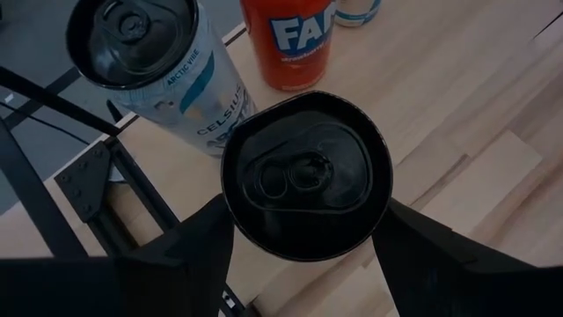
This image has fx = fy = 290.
fingertip distance (the black-topped can at [306, 184])	1.9 centimeters
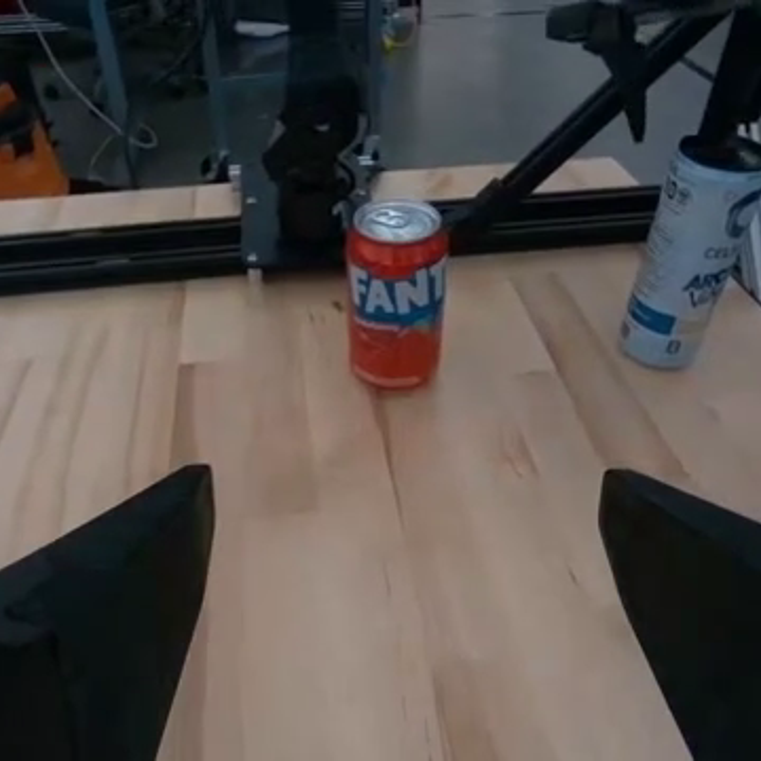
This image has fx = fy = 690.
fingertip distance (the orange Fanta can)	32.7 centimeters
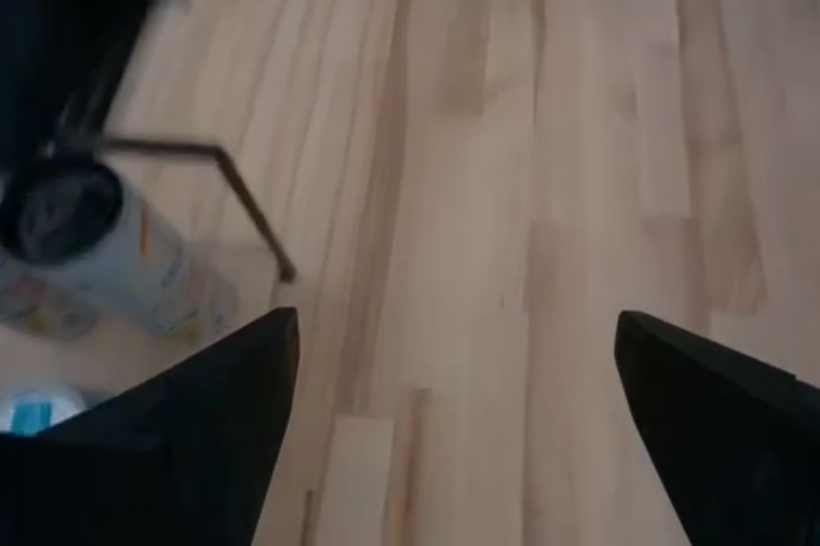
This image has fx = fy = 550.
fingertip distance (the white-and-yellow cans at [97, 232])	19.6 centimeters
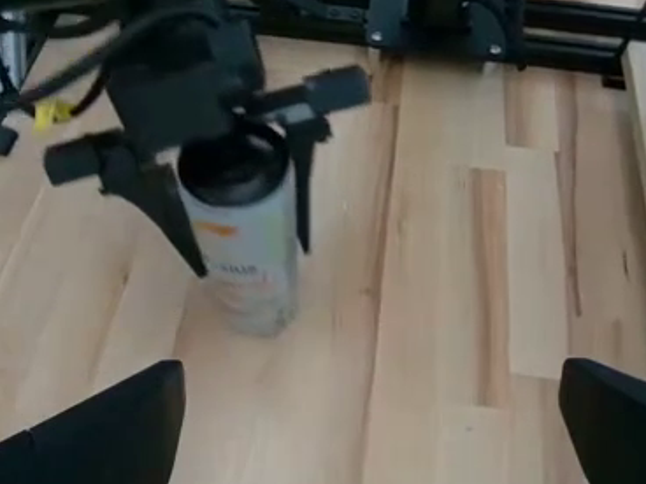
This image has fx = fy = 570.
fingertip distance (the white can at [241, 239])	19.5 centimeters
